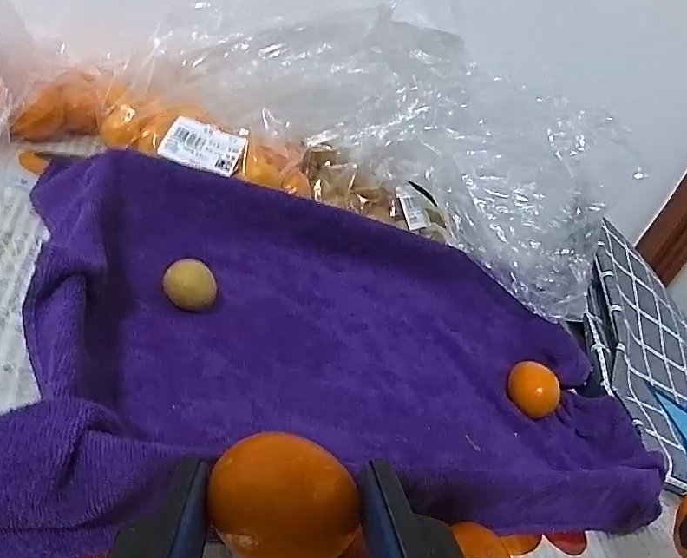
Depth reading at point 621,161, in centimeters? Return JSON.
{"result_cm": 38}

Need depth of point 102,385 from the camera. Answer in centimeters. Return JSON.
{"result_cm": 18}

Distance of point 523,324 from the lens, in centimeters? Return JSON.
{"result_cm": 39}

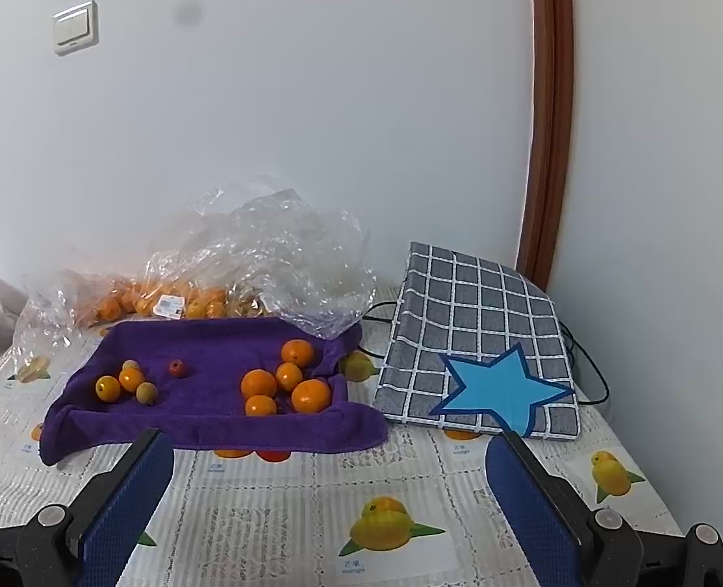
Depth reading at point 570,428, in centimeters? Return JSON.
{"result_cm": 37}

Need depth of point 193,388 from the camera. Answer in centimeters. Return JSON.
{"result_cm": 45}

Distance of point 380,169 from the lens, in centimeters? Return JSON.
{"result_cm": 65}

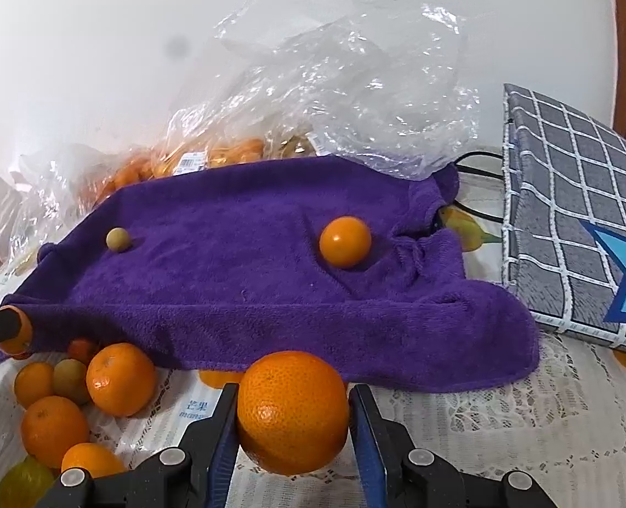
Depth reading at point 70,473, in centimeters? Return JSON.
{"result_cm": 5}

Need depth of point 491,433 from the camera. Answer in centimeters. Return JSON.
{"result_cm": 12}

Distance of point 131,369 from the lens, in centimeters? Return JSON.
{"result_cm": 14}

